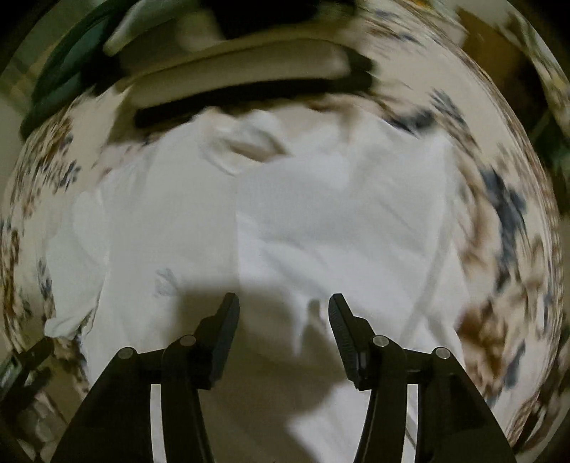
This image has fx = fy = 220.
the spot at pixel column 357, row 241 observed depth: 0.13 m
farther from camera (the spot at pixel column 264, row 202 vs the spot at pixel column 183, row 120): The spot at pixel column 183, row 120
depth at the spot at pixel column 157, row 403: 0.11 m
